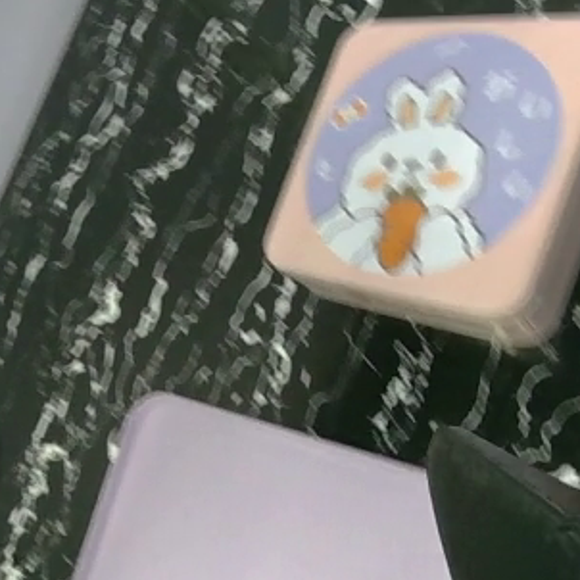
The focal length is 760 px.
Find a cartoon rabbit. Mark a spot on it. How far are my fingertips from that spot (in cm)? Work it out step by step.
Where the fingertips would meet: pixel (211, 444), depth ≈ 14.9 cm
Cartoon rabbit: pixel (398, 221), depth ≈ 45.1 cm
Ahead = object depth - fingertip depth = 45.1 - 14.9 = 30.2 cm
Right of the fingertips ≈ 10.8 cm
Down from the fingertips ≈ -9.4 cm
Distance = √(ahead² + right² + down²) = √(30.2² + 10.8² + (-9.4)²) = 33.4 cm
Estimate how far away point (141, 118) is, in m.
0.722
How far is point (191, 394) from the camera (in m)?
0.591
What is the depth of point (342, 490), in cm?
48.9
